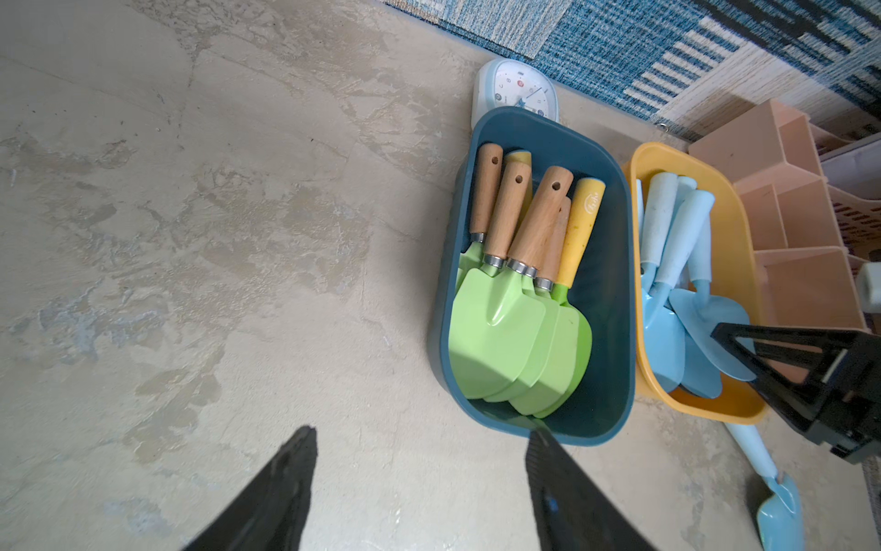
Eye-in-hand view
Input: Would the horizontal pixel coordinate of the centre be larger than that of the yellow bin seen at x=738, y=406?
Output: no
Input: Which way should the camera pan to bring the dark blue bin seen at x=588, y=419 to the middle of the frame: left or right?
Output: right
